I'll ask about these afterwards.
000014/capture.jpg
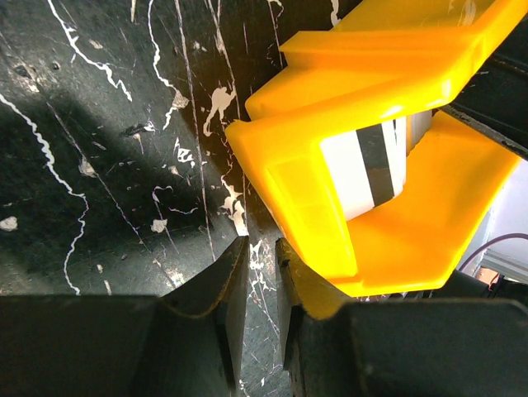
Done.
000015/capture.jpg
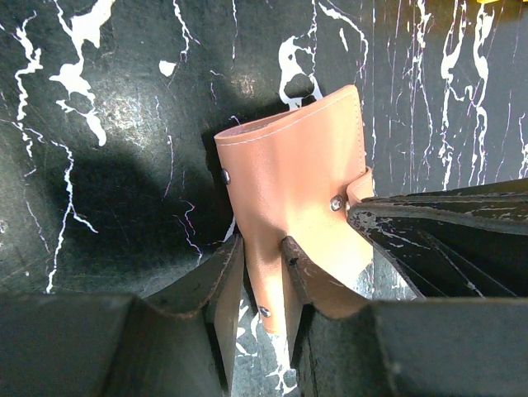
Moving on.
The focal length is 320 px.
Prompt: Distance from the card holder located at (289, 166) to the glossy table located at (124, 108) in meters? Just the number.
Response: 0.065

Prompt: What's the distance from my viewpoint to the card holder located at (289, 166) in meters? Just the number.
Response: 0.133

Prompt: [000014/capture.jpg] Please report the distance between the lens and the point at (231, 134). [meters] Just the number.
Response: 0.107

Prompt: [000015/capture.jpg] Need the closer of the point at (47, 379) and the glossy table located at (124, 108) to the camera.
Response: point at (47, 379)

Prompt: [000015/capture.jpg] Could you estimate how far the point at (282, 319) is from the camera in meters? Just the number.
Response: 0.163

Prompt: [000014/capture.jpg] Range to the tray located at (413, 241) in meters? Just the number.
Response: 0.174

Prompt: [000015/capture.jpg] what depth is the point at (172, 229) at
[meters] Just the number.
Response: 0.133

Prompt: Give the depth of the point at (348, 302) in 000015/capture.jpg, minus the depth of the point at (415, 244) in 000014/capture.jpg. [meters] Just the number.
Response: -0.098

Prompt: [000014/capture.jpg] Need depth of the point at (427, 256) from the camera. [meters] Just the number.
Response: 0.166

